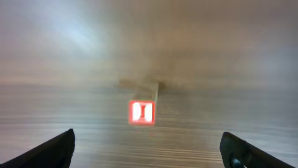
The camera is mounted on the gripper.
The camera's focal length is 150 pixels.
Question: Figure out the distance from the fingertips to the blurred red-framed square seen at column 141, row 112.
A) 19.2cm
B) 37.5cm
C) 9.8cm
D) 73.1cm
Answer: C

